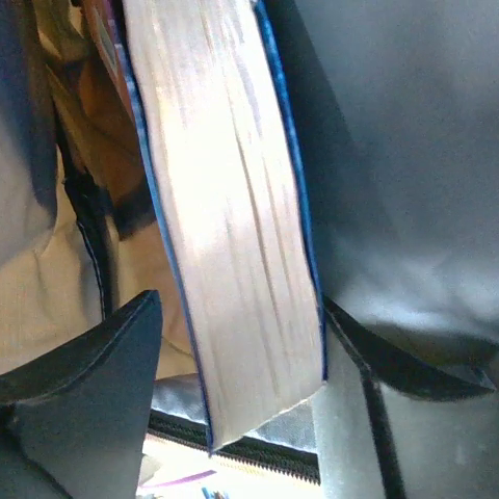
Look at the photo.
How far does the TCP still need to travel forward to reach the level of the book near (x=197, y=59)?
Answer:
Roughly 0.4 inches
